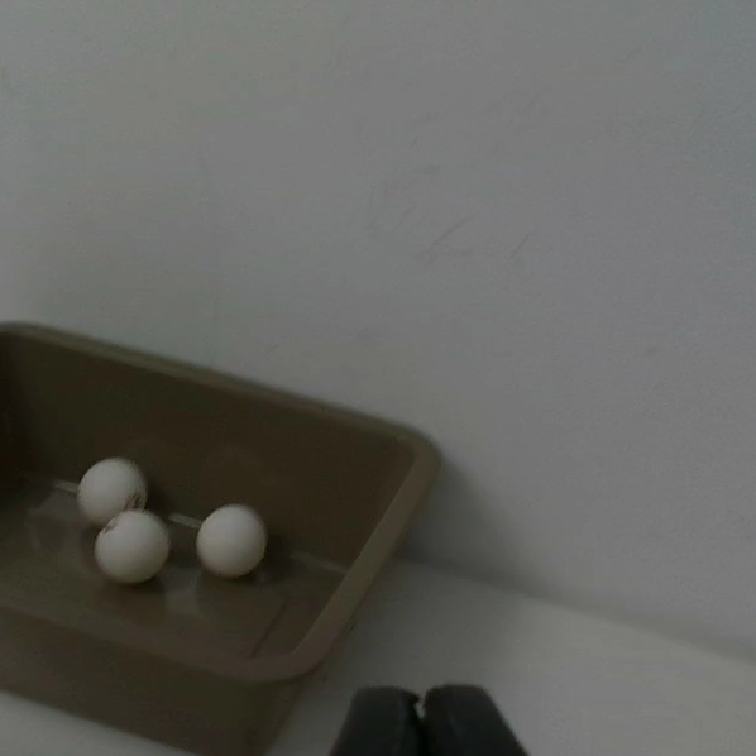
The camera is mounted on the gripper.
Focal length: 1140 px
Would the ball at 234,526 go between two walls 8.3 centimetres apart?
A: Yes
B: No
A
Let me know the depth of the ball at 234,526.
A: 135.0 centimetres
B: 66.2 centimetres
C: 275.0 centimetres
B
